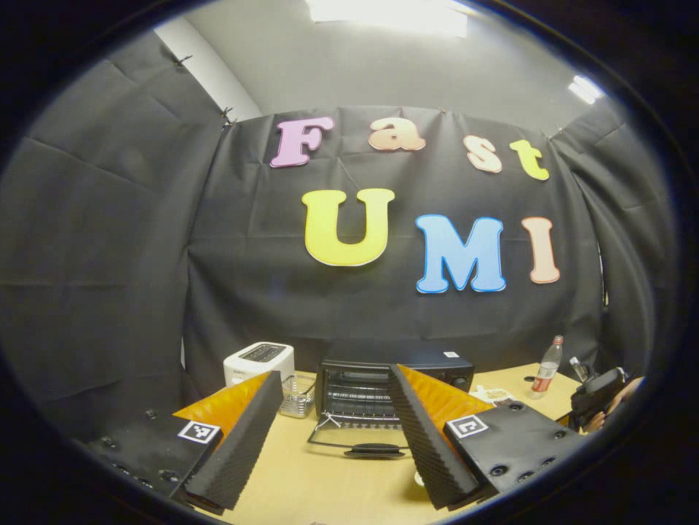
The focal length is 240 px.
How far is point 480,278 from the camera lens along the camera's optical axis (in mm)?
780

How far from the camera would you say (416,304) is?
30.88 inches

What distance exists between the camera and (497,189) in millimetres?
857

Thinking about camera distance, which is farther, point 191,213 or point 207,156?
point 207,156

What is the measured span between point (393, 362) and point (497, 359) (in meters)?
0.57

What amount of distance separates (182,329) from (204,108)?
4.549ft

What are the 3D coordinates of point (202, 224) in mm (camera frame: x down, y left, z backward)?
(-201, 655, -882)

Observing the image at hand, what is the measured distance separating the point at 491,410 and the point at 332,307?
755mm

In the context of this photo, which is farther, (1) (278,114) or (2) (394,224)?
(1) (278,114)

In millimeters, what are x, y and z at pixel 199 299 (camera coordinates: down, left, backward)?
(170, 607, -799)

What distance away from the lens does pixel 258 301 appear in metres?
0.82

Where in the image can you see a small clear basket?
(298, 397)

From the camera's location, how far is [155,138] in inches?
23.23

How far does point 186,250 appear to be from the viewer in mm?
804

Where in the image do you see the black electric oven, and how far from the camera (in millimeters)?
(361, 381), 614 millimeters

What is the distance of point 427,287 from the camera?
0.79 metres

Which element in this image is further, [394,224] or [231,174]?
[231,174]

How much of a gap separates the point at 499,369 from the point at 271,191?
1.27 metres

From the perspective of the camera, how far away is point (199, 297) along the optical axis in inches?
31.52

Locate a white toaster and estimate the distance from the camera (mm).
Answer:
[259,362], 484 mm
